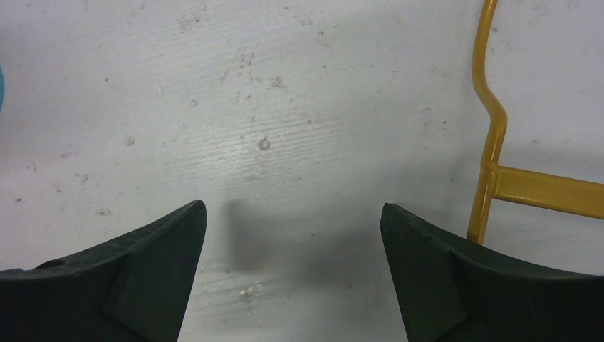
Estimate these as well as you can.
more distant of the gold bar near (491,142) / the spot at pixel (129,165) = the spot at pixel (129,165)
the spot at pixel (338,172) depth from viewpoint = 16 cm
real distance the gold bar near (491,142) to the spot at pixel (176,178) = 17 cm
distance from the spot at pixel (262,15) to the spot at pixel (129,165) = 11 cm
viewer distance to the spot at pixel (262,15) = 17 cm
